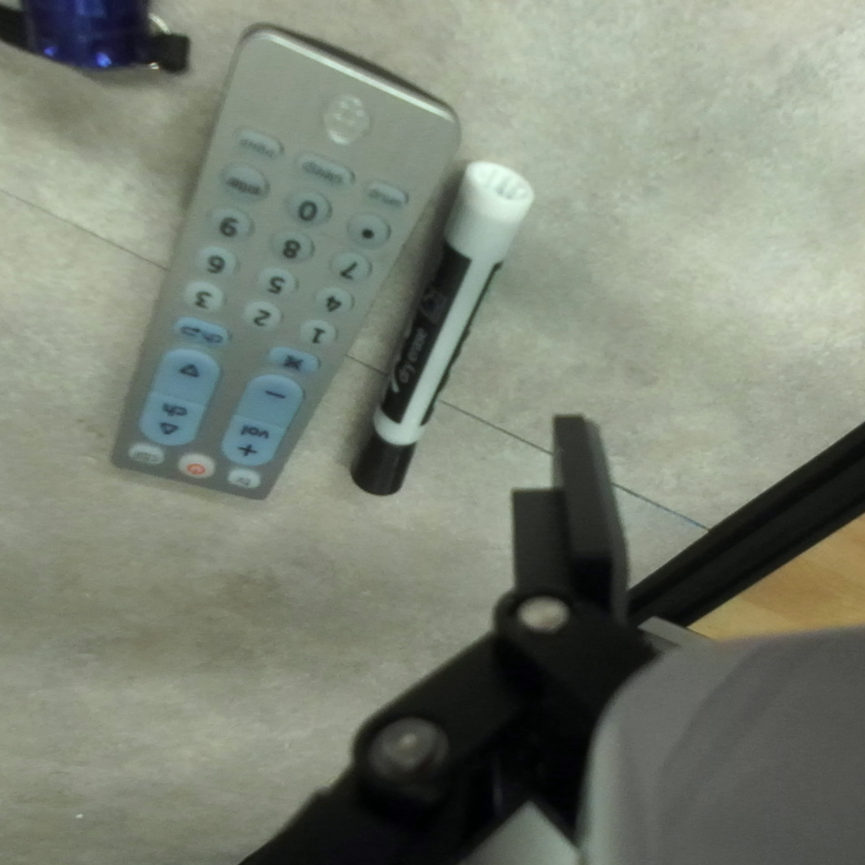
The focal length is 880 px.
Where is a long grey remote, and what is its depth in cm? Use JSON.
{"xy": [332, 143], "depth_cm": 18.9}
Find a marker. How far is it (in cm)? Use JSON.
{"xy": [495, 195], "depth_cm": 21.6}
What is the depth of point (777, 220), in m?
0.248
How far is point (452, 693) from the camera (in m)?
0.102
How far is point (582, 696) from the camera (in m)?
0.093
